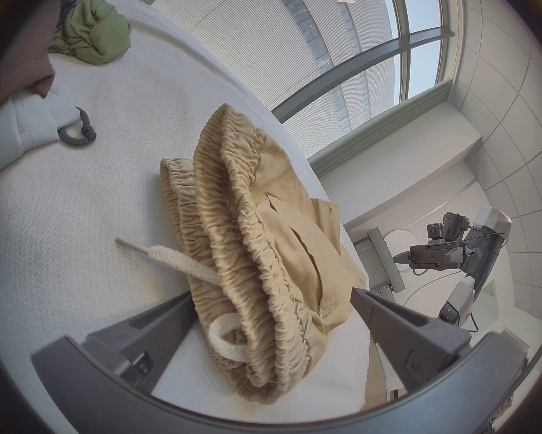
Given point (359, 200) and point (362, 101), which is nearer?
point (362, 101)

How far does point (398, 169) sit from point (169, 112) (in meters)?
2.361

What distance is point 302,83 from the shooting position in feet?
3.558

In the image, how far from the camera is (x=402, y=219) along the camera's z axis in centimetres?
203.7

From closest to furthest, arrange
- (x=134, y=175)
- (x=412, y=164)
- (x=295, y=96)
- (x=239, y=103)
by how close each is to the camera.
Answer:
(x=134, y=175)
(x=239, y=103)
(x=295, y=96)
(x=412, y=164)

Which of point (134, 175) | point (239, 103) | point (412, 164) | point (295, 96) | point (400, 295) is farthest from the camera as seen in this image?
point (400, 295)

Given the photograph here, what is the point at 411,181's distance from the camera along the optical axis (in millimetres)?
1509

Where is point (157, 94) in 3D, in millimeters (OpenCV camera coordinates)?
(-117, -125, 110)

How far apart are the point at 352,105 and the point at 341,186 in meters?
1.041

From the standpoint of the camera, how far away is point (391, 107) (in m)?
1.324

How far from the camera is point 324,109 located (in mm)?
1295

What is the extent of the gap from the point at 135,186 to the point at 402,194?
2467mm

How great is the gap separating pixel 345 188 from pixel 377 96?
1.226 m

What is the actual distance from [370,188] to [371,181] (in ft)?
0.318

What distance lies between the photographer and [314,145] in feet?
5.613

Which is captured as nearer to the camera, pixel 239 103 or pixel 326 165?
pixel 239 103

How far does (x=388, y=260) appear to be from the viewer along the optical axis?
1.808 meters

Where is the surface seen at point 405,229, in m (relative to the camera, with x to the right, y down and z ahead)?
(2.210, 0.212, 2.016)

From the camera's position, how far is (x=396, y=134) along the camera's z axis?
1.607 meters

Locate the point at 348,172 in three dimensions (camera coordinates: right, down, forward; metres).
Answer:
(1.076, -0.613, 1.946)

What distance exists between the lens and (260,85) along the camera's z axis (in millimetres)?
1007

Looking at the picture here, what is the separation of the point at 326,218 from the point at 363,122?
1979mm

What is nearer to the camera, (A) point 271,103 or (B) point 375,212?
(A) point 271,103
